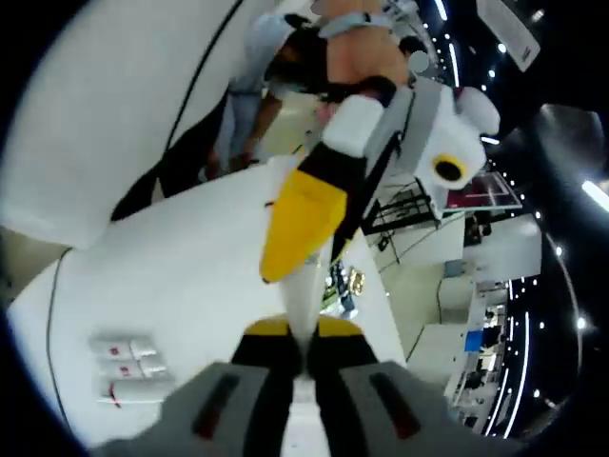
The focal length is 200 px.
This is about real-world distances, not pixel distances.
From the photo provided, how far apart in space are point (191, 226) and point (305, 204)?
25.0cm

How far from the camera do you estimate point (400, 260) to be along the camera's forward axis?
6.598 ft

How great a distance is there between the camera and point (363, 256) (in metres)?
0.498

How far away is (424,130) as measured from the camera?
10.2 cm

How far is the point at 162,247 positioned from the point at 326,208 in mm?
265

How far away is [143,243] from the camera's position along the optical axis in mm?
215

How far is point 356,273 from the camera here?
463 millimetres

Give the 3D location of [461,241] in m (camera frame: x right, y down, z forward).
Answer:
(1.598, 0.151, 1.579)

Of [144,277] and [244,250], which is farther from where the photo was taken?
[244,250]

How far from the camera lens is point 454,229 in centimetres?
143.2

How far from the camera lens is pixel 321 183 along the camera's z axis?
0.086 m

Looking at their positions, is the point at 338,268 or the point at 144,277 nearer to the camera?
the point at 144,277

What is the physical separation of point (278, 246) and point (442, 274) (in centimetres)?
421.8

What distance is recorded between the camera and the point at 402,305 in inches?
78.07

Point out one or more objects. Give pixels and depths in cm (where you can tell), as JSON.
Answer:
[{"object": "person", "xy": [285, 86]}, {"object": "bottle", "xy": [302, 290], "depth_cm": 9.7}]

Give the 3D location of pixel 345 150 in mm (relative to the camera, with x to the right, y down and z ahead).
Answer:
(19, -35, 87)

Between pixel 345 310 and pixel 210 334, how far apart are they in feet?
0.972

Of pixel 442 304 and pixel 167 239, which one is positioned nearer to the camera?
pixel 167 239
